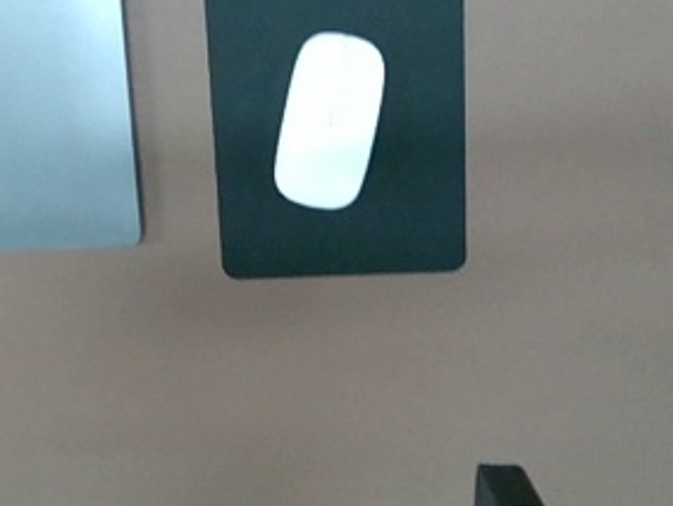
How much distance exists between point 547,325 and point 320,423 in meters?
0.169

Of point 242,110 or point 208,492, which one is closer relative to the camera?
point 242,110

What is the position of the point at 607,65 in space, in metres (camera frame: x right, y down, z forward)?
(0.171, -0.120, 0.591)

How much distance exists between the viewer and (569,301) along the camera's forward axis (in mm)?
641

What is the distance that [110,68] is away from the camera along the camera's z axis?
571 mm

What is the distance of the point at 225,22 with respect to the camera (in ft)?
1.879

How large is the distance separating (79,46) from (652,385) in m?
0.446

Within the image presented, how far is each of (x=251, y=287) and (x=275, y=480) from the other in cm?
14.6

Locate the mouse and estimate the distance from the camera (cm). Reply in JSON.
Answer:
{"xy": [330, 120], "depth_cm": 59.5}

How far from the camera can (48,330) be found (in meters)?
0.638

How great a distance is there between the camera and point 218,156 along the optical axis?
0.601 metres

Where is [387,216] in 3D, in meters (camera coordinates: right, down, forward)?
(0.033, -0.025, 0.617)

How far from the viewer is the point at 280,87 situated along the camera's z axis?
58.7 cm

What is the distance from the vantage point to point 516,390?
0.661 meters

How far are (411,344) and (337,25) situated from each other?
22.3cm

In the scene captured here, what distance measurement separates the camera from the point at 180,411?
660 millimetres

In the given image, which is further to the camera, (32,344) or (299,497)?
(299,497)

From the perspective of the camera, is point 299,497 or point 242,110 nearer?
point 242,110
